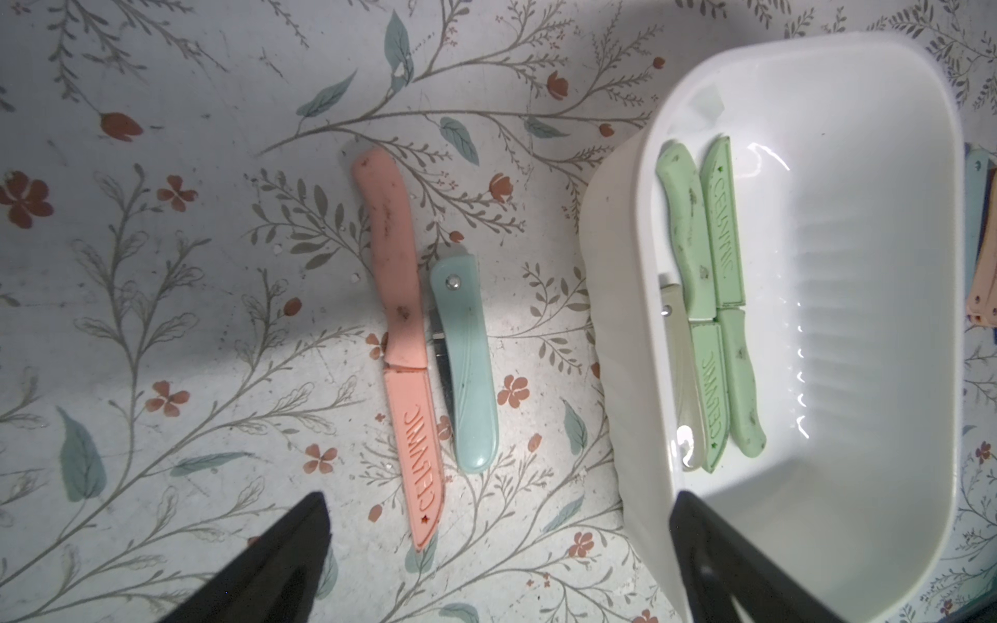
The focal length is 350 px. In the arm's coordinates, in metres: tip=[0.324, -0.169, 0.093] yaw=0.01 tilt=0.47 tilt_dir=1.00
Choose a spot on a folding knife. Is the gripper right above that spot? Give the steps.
Folding knife: at (467, 366)
Going straight down, the gripper lands at: (458, 417)
Error right in the image ≈ 0.004 m
Error up in the image ≈ 0.022 m
Image right, in the arm's axes = (cos(yaw), sin(yaw)) = (cos(0.01), sin(0.01)) = (1.000, 0.010)
Image up, in the arm's axes = (-sin(yaw), cos(yaw)) = (-0.010, 1.000)
Move = error right × image right + error up × image up = 0.004 × (1.000, 0.010) + 0.022 × (-0.010, 1.000) = (0.004, 0.022) m
New position = tip + move = (0.324, -0.169) + (0.004, 0.022) = (0.328, -0.147) m
Distance to move = √(0.004² + 0.022²) = 0.022 m
Lined up (within 0.02 m)? 0.022 ≥ 0.02, so no
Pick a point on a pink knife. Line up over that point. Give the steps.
Pink knife: at (399, 303)
Going straight down, the gripper lands at: (458, 417)
Error right in the image ≈ -0.025 m
Error up in the image ≈ 0.049 m
Image right, in the arm's axes = (cos(yaw), sin(yaw)) = (cos(0.01), sin(0.01)) = (1.000, 0.010)
Image up, in the arm's axes = (-sin(yaw), cos(yaw)) = (-0.010, 1.000)
Move = error right × image right + error up × image up = -0.025 × (1.000, 0.010) + 0.049 × (-0.010, 1.000) = (-0.025, 0.049) m
New position = tip + move = (0.324, -0.169) + (-0.025, 0.049) = (0.299, -0.120) m
Distance to move = √((-0.025)² + 0.049²) = 0.055 m
Already lined up (within 0.02 m)? 0.055 ≥ 0.02, so no
